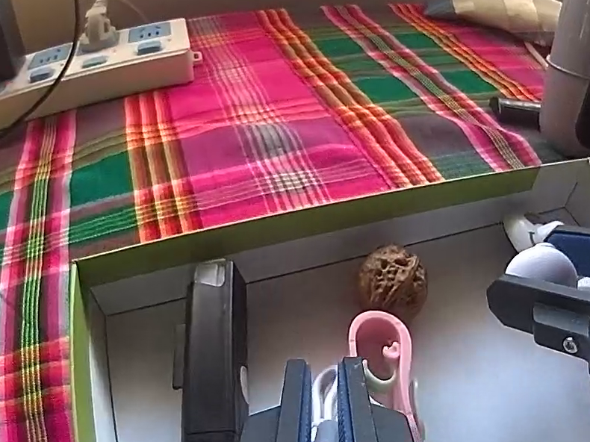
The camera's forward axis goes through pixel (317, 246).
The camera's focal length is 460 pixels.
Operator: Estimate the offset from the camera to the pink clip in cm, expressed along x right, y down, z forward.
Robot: [2.1, 2.8, 15.5]
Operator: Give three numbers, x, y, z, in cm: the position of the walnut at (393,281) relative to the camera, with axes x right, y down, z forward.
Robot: [2.6, 0.9, 16.0]
